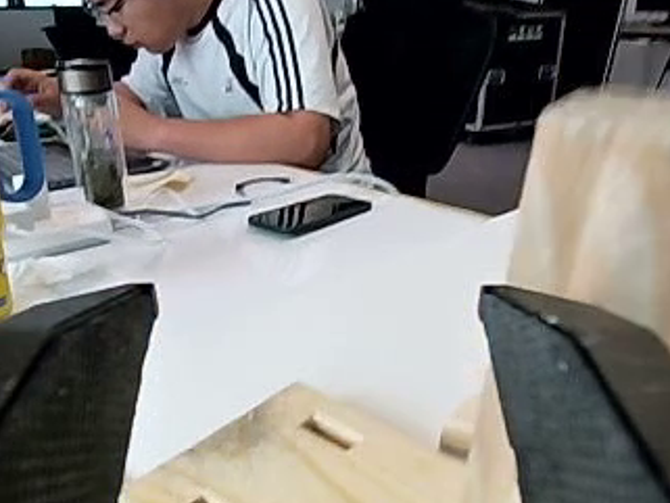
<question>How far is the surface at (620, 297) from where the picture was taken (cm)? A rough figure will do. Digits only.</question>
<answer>10</answer>
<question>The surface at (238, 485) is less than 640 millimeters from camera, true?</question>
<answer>Yes</answer>
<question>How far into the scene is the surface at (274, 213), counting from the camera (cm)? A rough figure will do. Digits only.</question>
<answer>74</answer>
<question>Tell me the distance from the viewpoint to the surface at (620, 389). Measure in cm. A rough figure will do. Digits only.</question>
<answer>6</answer>
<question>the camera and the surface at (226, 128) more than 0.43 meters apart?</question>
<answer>Yes</answer>
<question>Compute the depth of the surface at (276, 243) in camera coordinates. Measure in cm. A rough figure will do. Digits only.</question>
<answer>67</answer>
